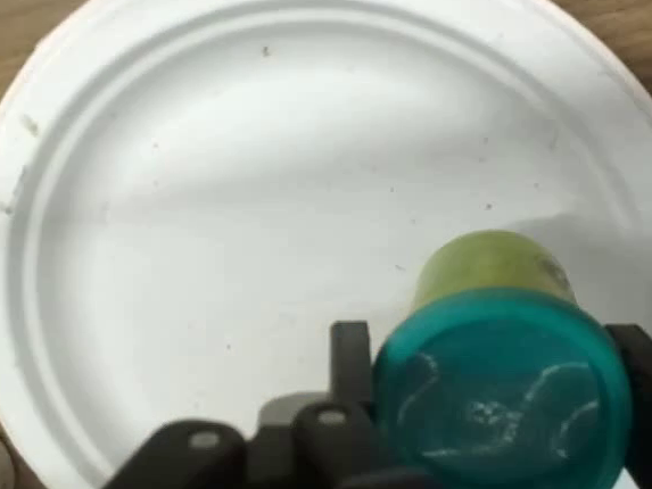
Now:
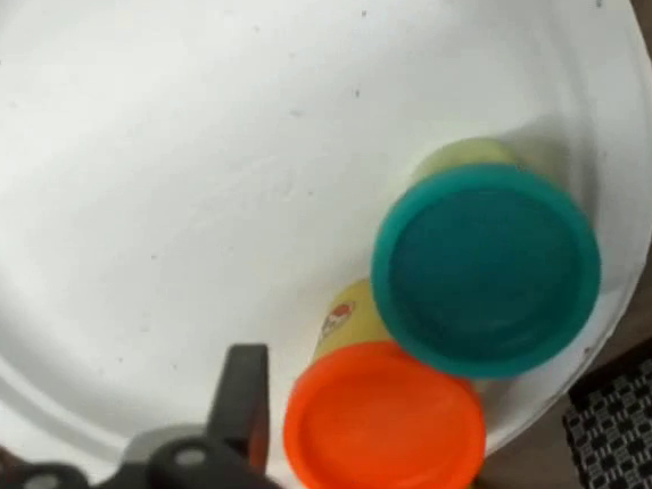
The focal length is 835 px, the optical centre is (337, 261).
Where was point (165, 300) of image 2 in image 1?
[226, 384]
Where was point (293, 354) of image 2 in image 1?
hidden
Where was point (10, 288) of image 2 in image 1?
[95, 327]
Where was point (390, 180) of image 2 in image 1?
hidden
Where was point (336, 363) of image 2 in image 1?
out of view
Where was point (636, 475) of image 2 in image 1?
out of view
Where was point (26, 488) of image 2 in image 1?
on the gripper
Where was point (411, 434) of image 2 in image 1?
out of view
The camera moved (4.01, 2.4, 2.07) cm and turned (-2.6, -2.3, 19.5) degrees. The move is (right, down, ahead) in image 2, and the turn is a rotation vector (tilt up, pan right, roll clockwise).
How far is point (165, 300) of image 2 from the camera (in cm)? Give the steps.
Match in image 1: (226, 384)
Lens distortion: small
Without the rotation = (226, 384) rotated by (2.6, 2.3, -19.5) degrees = (300, 370)
Shift in x = 300 − 165 = 135 px
Pixels from centre = 300 − 337 = -37 px
Depth = (focal length × move right − pixels from centre × move ahead) / shift = (835 × 4.01 − (-37) × 2.07) / 135 = (3348.35 − (-76.59)) / 135 = 3424.94 / 135 = 25.4 cm
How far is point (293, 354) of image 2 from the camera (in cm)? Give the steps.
Match in image 1: hidden, so can't triangulate
Depth ≈ 26.0 cm
